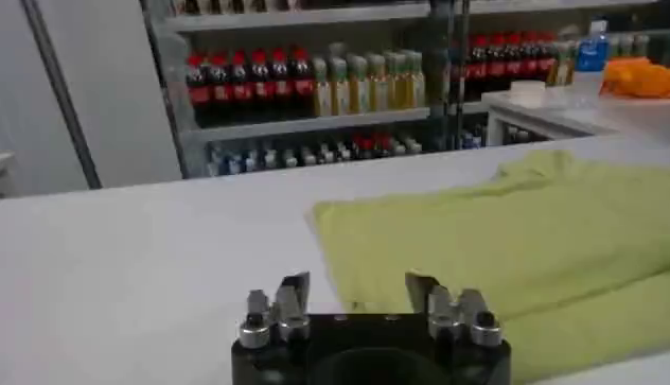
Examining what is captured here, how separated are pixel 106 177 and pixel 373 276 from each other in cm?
196.7

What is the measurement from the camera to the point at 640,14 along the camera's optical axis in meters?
1.49

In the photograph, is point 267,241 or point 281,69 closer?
point 267,241

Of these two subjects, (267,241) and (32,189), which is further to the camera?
(32,189)

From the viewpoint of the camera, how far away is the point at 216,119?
127.6cm

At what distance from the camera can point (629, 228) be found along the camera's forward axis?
1.200 ft

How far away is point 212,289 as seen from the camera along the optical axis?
326 mm

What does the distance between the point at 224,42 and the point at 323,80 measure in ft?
1.61

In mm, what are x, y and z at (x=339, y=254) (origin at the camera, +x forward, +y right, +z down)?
(365, 5, 64)

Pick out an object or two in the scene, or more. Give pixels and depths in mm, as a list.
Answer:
- shirt (507, 241): 362 mm

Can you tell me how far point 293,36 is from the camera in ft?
4.84

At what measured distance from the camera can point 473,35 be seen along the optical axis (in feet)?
4.43

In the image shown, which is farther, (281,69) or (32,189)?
(32,189)

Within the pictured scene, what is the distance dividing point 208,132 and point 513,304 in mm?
1178

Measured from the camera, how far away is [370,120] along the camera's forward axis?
1.33 meters

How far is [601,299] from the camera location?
0.27 meters

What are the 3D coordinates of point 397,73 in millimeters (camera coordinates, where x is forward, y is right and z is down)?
(1312, 232, -445)

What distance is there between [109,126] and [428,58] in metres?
1.55
